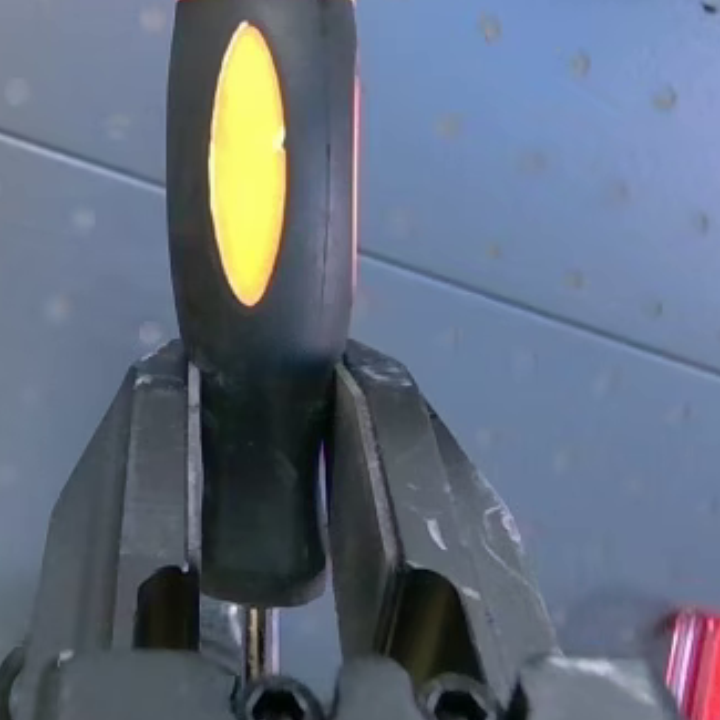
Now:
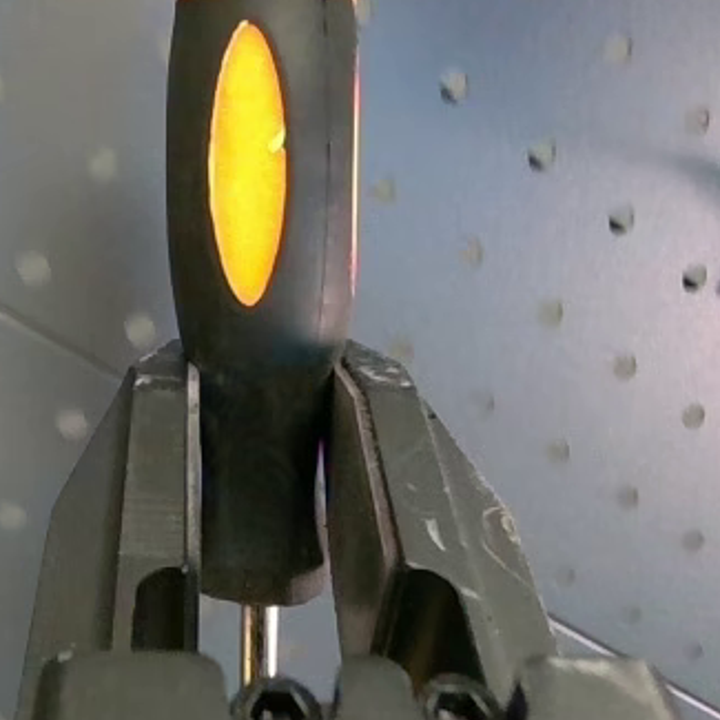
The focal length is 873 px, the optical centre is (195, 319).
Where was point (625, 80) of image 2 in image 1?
out of view
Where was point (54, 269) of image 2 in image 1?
hidden
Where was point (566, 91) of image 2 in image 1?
out of view
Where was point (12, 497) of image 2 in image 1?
hidden
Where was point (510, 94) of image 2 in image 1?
out of view
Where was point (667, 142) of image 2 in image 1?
out of view
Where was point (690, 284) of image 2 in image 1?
out of view
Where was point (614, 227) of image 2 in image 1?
out of view
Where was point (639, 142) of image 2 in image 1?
out of view
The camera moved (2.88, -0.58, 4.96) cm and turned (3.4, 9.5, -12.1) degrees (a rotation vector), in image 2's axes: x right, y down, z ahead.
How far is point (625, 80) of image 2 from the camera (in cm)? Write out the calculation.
Match in image 1: out of view, so can't triangulate
Estimated depth: about 17.6 cm
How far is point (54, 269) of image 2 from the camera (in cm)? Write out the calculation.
Match in image 1: hidden, so can't triangulate
Estimated depth: about 16.9 cm
